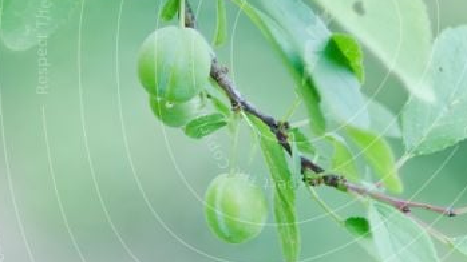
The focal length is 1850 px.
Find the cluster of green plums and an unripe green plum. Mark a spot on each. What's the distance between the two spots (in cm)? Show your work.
Cluster of green plums: at (181, 106), depth ≈ 42.9 cm
Unripe green plum: at (174, 63), depth ≈ 40.9 cm
Gap across the image ≈ 1.0 cm
Depth gap = 42.9 − 40.9 = 2.0 cm
Total distance = √(gap across the image² + depth gap²) = √(1.0² + 2.0²) = 2.2 cm
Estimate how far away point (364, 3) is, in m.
0.375
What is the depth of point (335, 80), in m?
0.422
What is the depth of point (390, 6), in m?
0.376
